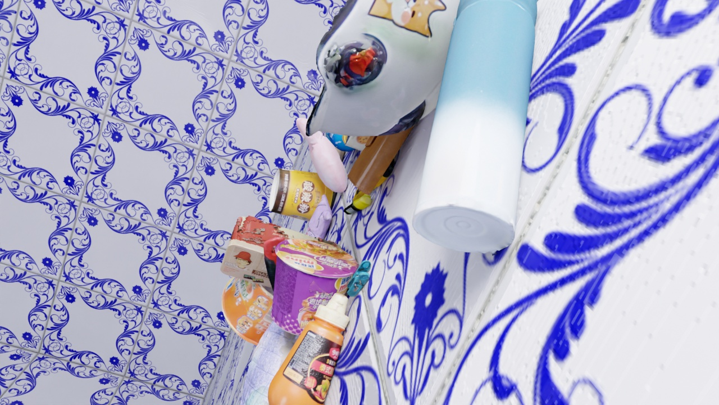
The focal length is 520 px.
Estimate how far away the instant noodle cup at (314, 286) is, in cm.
67.7
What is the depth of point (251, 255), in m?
0.74
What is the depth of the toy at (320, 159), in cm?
97.4
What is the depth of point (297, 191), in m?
1.03
